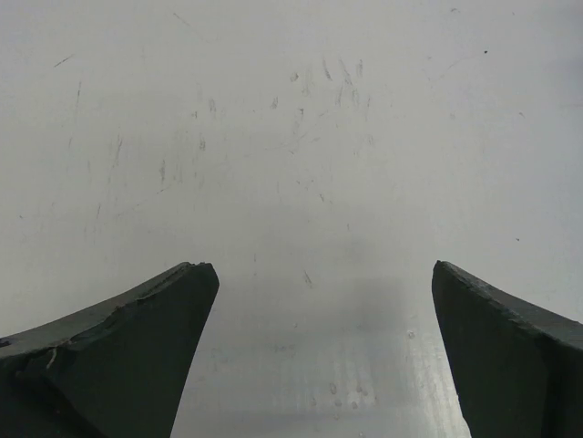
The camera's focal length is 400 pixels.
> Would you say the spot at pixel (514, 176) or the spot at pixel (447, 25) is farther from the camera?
The spot at pixel (447, 25)
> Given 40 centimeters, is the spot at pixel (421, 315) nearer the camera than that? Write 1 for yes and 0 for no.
1
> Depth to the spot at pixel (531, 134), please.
Approximately 22.7 centimeters
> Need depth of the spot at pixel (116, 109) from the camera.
Approximately 24.7 centimeters
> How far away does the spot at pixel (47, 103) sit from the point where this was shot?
Approximately 25.0 centimeters
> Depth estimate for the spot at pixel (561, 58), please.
Approximately 24.6 centimeters
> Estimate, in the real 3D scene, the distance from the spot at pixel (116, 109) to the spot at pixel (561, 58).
Approximately 28.6 centimeters
